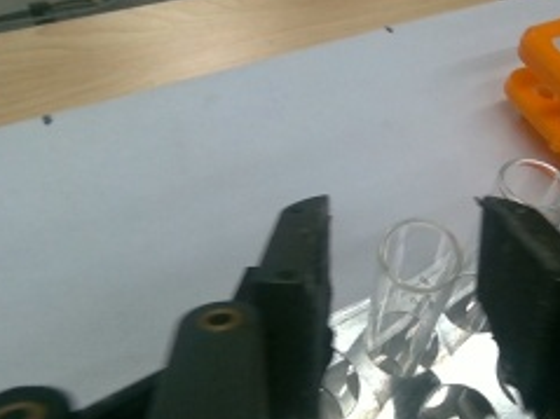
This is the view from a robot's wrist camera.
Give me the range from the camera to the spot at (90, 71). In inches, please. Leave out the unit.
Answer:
12.5
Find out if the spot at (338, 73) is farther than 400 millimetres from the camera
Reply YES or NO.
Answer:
NO
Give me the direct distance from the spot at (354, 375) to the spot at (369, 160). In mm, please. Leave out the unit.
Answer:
155
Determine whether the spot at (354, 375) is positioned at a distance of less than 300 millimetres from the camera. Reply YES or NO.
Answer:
YES
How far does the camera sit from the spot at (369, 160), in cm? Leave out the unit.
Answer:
25.4
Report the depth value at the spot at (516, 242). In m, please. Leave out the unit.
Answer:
0.084
